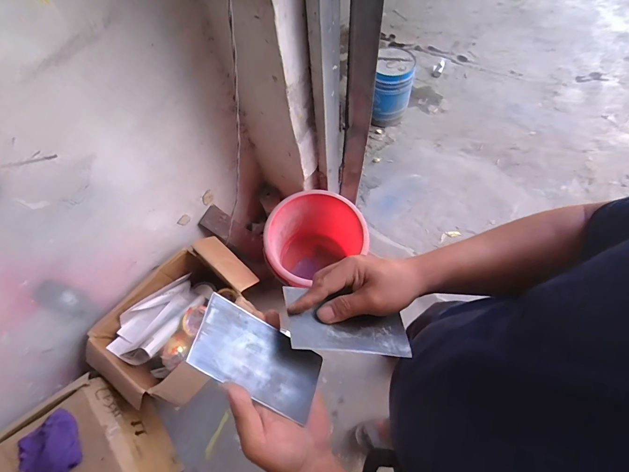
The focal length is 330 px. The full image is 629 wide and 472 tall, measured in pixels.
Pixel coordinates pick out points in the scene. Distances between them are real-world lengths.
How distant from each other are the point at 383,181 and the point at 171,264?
3.910 ft

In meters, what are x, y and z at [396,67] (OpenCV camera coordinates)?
(0.456, -0.943, 1.828)

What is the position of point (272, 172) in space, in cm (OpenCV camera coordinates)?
(-16.5, -25.1, 128.6)

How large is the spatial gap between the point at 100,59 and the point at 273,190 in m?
0.770

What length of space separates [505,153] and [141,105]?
199.9cm

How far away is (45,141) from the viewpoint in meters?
0.665

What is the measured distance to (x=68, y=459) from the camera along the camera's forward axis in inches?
35.03

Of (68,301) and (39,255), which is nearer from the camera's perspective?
(39,255)

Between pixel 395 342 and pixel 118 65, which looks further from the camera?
pixel 118 65

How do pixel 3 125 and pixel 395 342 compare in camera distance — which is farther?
pixel 3 125

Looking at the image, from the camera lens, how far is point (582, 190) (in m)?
1.856

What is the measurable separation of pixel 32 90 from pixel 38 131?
0.079 m

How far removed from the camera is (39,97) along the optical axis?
62.0cm

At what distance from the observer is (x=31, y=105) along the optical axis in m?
0.616

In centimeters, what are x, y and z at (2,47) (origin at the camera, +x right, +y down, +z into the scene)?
(-51.9, -31.3, 54.4)

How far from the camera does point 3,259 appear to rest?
0.729m

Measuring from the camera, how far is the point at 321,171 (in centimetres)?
119.4

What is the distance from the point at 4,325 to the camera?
81.9 cm

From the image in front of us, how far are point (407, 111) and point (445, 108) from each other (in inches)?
12.03

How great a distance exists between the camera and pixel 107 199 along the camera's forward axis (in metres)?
0.849

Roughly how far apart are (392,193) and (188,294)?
3.635 feet

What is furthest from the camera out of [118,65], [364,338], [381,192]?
[381,192]

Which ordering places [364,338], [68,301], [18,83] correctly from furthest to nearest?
[68,301]
[18,83]
[364,338]
